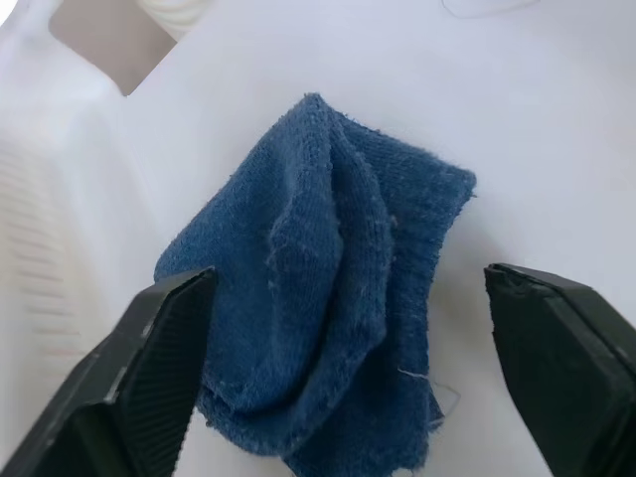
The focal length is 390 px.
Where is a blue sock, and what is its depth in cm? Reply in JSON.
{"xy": [318, 288], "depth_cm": 9.4}
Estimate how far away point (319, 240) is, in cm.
9.4
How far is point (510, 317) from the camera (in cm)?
8.7
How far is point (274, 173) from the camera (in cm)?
12.2
